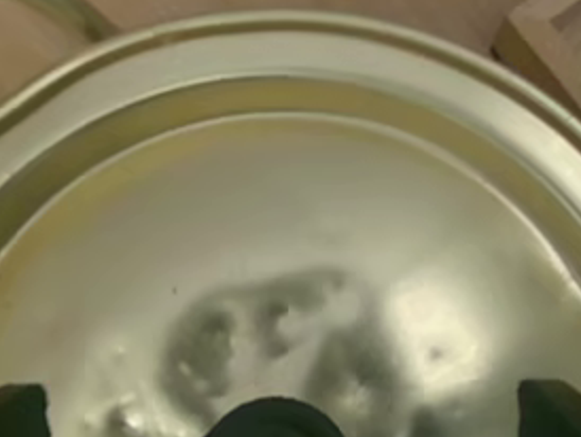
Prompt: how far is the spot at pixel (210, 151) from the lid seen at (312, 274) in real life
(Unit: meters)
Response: 0.032

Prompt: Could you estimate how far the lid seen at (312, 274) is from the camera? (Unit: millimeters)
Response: 155

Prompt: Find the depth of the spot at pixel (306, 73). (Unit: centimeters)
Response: 16.0

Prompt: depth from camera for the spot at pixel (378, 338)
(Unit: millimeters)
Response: 151

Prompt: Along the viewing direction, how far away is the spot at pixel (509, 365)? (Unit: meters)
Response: 0.150

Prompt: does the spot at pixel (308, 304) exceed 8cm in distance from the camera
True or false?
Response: true

